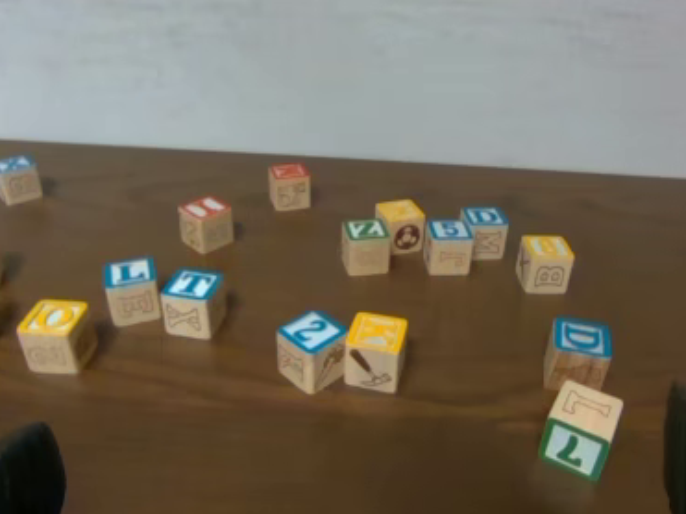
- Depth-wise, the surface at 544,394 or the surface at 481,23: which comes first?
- The surface at 544,394.
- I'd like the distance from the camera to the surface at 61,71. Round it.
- 60 cm.
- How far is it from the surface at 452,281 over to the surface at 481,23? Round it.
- 26 cm.
